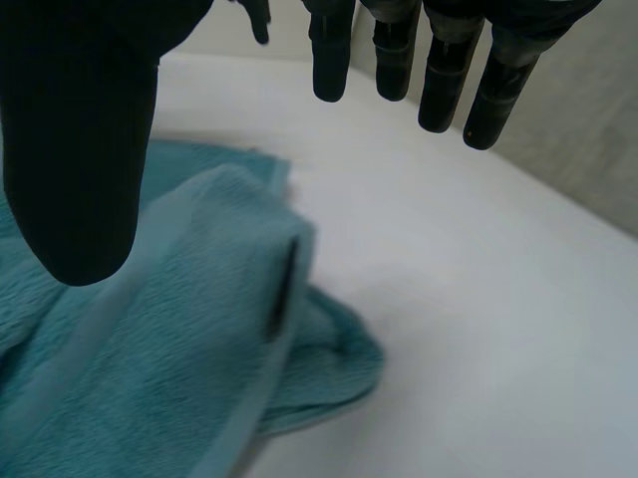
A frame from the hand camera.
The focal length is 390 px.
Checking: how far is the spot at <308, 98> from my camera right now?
That's 66.4 centimetres.
